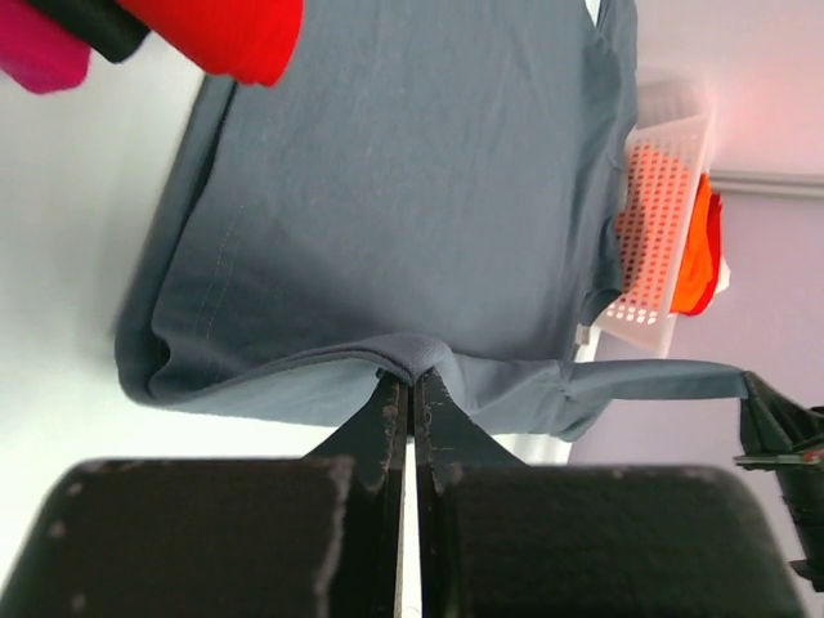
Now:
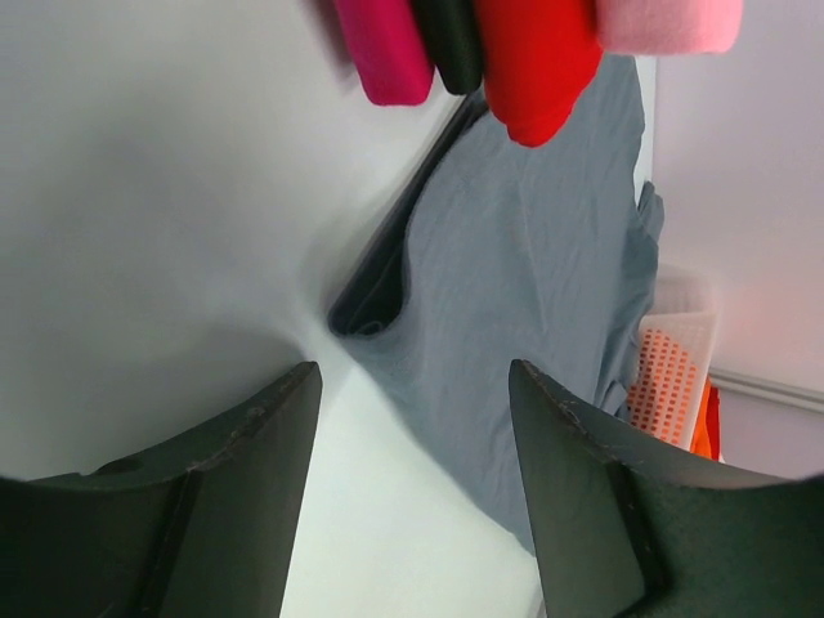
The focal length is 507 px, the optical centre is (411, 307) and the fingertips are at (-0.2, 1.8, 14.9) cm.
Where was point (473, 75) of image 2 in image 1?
[125, 33]
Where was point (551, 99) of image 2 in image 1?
[243, 30]
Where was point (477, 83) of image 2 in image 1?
[137, 38]
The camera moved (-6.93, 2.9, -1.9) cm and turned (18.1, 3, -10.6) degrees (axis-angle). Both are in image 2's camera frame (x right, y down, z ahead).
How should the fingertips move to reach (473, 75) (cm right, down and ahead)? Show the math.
Same point in image 1: (125, 33)
Lens distortion: small
With the camera's turn undone = (125, 33) rotated by (-18.1, -3, 10.6) degrees = (163, 166)
Shift in x = 163 - 473 = -310 px
Pixels from centre = 163 - 411 = -248 px
Depth = (focal length * move right - pixels from centre * move ahead) / shift = (507 * (-6.93) - (-248) * (-1.9)) / (-310) = (-3513.51 - 471.2) / (-310) = -3984.71 / (-310) = 12.9 cm
Right of the camera = (x - centre x) * depth / focal length = (473 - 411) * 12.9 / 507 = 1.6 cm
Down from the camera = (y - centre y) * depth / focal length = (75 - 307) * 12.9 / 507 = -5.9 cm
Offset = (right, down, depth) - fingertips = (1.6, -5.9, 12.9) - (-0.2, 1.8, 14.9) = (1.8, -7.7, -2.0) cm
Between the fingers? no
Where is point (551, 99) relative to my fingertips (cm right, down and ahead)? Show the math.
Same point in image 1: (243, 30)
Lens distortion: small
With the camera's turn undone = (243, 30) rotated by (-18.1, -3, 10.6) degrees = (269, 185)
Shift in x = 269 - 551 = -282 px
Pixels from centre = 269 - 411 = -142 px
Depth = (focal length * move right - pixels from centre * move ahead) / shift = (507 * (-6.93) - (-142) * (-1.9)) / (-282) = (-3513.51 - 269.8) / (-282) = -3783.31 / (-282) = 13.4 cm
Right of the camera = (x - centre x) * depth / focal length = (551 - 411) * 13.4 / 507 = 3.7 cm
Down from the camera = (y - centre y) * depth / focal length = (99 - 307) * 13.4 / 507 = -5.5 cm
Offset = (right, down, depth) - fingertips = (3.7, -5.5, 13.4) - (-0.2, 1.8, 14.9) = (3.9, -7.3, -1.5) cm
Between the fingers? no
